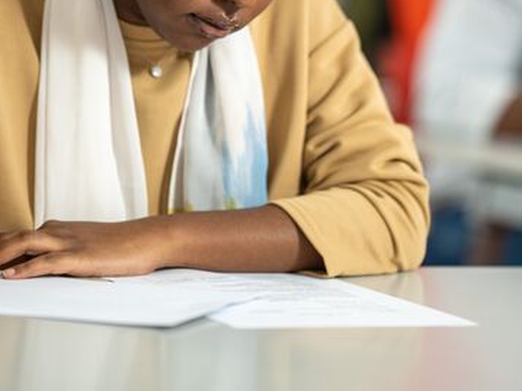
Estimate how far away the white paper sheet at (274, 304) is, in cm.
124.3
